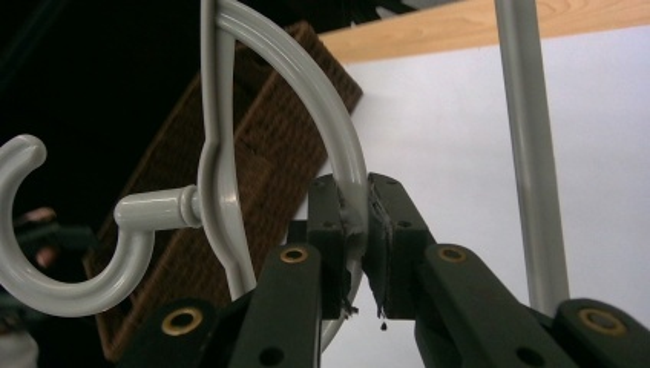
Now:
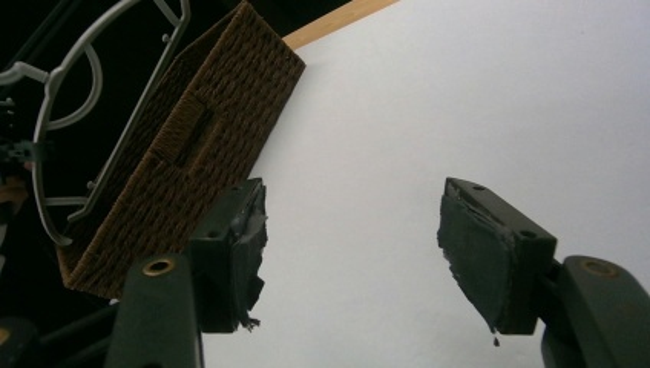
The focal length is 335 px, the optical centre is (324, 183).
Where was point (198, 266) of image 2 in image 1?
on the gripper
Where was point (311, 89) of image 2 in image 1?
[372, 131]
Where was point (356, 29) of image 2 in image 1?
[431, 65]
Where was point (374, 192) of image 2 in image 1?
hidden
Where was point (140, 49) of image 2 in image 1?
[161, 14]
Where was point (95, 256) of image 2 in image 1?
[136, 325]
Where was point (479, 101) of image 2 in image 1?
[616, 247]
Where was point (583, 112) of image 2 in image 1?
out of view
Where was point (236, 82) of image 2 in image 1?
[289, 120]
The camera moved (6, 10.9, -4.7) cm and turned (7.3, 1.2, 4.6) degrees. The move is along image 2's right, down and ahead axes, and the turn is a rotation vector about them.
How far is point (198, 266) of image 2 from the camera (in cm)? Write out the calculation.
Match in image 1: it moves with the camera, so can't triangulate
Estimated depth ≈ 7.2 cm
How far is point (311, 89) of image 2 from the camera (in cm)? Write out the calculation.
Match in image 1: (372, 131)
Lens distortion: small
Corrected for the turn = (372, 131) rotated by (-7.3, -1.2, -4.6) degrees = (362, 171)
Parallax in y = 171 − 89 = 82 px
Pixels from centre = 171 − 183 = -12 px
Depth = (focal length × move down − pixels from centre × move ahead) ÷ parallax = (335 × 10.9 − (-12) × (-4.7)) ÷ 82 = (3651.5 − 56.4) ÷ 82 = 3595.1 ÷ 82 = 43.8 cm
